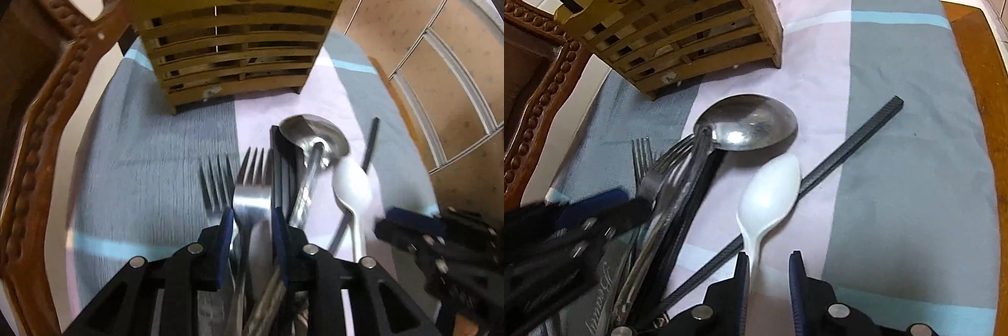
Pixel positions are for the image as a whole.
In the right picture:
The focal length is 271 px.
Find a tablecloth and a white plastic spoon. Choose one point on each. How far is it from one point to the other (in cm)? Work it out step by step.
Tablecloth: at (907, 127), depth: about 14.0 cm
White plastic spoon: at (771, 193), depth: about 14.4 cm
Gap in the image plane: about 8.7 cm
Depth gap = 14.4 - 14.0 = 0.4 cm
Distance = sqrt(gap in the image plane^2 + depth gap^2) = sqrt(8.7^2 + 0.4^2) = 8.7 cm
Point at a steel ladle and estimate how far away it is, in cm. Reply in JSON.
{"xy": [746, 123], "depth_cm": 15.8}
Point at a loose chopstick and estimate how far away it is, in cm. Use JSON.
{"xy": [853, 142], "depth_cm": 14.7}
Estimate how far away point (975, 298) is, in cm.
9.4
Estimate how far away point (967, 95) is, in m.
0.128
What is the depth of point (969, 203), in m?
0.112
